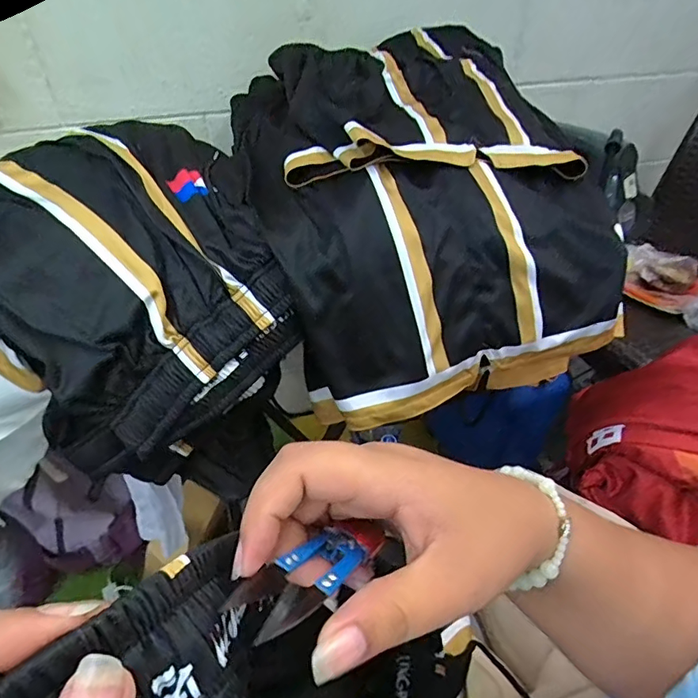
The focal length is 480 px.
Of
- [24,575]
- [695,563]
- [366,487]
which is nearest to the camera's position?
[366,487]

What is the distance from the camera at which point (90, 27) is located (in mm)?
676

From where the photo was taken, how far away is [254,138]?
563 millimetres

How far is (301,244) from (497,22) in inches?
32.80

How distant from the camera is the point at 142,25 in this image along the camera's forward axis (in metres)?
0.693

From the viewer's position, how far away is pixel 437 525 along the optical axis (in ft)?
0.604

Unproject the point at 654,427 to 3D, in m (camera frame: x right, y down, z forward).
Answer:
(0.360, 0.093, 0.569)

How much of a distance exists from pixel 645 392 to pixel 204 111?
773mm

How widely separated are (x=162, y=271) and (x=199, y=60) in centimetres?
50.5

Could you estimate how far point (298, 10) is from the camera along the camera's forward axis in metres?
0.742

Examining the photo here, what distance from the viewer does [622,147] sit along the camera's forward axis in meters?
0.578

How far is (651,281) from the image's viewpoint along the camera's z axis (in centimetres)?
109.4

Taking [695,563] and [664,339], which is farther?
[664,339]

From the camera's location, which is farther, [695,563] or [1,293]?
[1,293]

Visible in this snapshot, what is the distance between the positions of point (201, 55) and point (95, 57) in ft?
0.491

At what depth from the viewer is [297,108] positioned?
1.661 feet

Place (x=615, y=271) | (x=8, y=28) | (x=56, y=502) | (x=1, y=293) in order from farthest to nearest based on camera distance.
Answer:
1. (x=56, y=502)
2. (x=8, y=28)
3. (x=615, y=271)
4. (x=1, y=293)

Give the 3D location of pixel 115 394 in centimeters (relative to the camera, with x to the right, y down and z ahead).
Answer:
(-19.6, 3.8, 40.4)

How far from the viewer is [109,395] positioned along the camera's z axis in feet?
1.320

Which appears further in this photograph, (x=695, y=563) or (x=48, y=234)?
(x=48, y=234)

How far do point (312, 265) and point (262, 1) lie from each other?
545mm

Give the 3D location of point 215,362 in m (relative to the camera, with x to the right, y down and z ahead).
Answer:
(-0.113, 0.012, 0.409)
